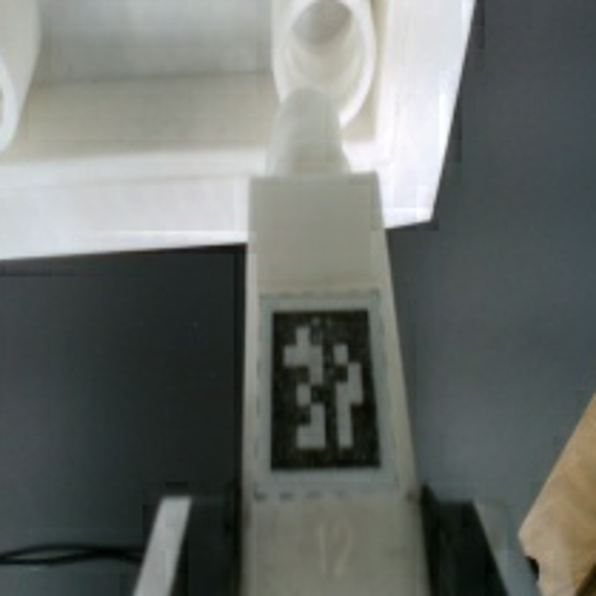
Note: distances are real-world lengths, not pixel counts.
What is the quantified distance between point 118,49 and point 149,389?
138 millimetres

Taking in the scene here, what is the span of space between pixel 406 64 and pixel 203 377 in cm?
17.3

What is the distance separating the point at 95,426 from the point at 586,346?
0.317m

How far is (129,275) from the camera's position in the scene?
0.232m

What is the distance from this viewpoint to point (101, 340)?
0.254 metres

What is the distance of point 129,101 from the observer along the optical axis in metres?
0.173

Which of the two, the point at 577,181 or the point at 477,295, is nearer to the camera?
the point at 577,181

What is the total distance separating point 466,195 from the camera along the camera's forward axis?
220 millimetres

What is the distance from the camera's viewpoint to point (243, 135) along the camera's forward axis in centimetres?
16.6

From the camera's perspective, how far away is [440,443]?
333 millimetres

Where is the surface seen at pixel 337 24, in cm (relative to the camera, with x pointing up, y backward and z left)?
(5.7, -16.5, -1.5)

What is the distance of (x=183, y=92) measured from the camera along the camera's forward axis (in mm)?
175

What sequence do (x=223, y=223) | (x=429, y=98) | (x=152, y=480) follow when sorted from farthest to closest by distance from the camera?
(x=152, y=480) → (x=223, y=223) → (x=429, y=98)

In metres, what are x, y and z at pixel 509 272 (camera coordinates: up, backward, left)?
(0.008, -0.249, -0.117)

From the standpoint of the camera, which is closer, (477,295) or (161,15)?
(161,15)

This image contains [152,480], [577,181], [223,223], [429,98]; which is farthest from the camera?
[152,480]

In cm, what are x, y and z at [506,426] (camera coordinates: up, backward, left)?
(-5.3, -32.8, -15.2)

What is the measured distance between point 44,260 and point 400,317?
189 mm

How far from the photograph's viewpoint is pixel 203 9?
0.167 metres

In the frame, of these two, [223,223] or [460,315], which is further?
[460,315]

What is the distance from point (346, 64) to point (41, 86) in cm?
11.6

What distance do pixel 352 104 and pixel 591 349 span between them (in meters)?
0.224

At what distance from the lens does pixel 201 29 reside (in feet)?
0.559
